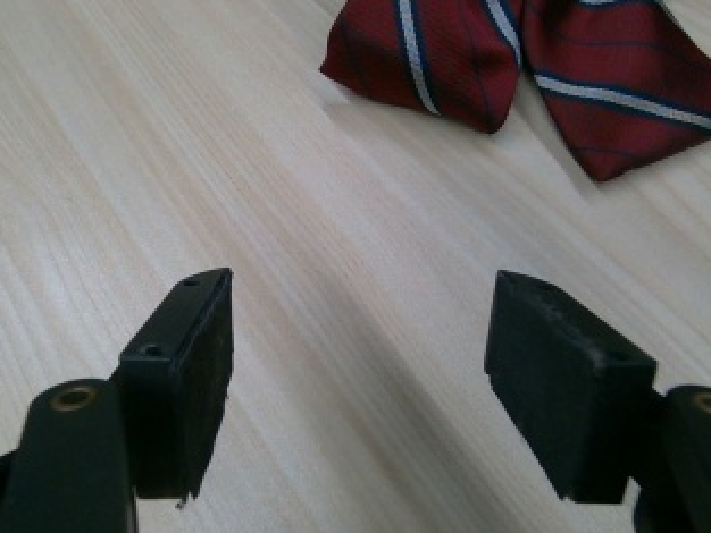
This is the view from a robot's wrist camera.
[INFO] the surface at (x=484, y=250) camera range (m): 0.163
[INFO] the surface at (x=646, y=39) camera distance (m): 0.167
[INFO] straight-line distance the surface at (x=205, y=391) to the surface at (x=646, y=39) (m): 0.174
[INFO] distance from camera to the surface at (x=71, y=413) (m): 0.061
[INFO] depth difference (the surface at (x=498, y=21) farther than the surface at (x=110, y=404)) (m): 0.102
